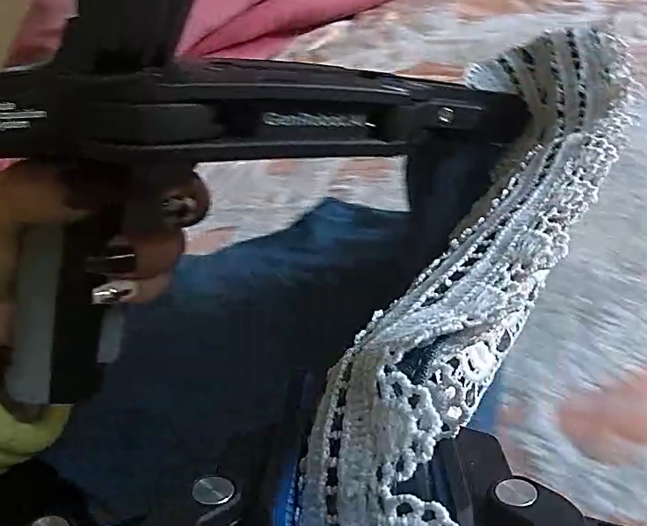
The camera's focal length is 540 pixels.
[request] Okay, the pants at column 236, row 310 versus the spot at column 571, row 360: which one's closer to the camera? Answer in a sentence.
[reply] Of the pants at column 236, row 310 and the spot at column 571, row 360, the one in front from the camera's view is the spot at column 571, row 360.
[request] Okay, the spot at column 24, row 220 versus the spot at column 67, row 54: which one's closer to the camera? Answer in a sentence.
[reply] Of the spot at column 24, row 220 and the spot at column 67, row 54, the one in front from the camera's view is the spot at column 67, row 54.
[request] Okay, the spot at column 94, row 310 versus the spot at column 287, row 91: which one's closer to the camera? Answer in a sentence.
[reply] Of the spot at column 94, row 310 and the spot at column 287, row 91, the one in front from the camera's view is the spot at column 287, row 91.
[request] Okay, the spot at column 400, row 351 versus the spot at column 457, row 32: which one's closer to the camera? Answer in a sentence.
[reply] Of the spot at column 400, row 351 and the spot at column 457, row 32, the one in front from the camera's view is the spot at column 400, row 351.
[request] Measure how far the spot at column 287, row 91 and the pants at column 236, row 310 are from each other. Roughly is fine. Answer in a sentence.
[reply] The spot at column 287, row 91 and the pants at column 236, row 310 sit about 21cm from each other.
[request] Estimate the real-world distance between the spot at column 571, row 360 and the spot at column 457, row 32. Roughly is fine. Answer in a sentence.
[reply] A straight line from the spot at column 571, row 360 to the spot at column 457, row 32 would be 50cm long.
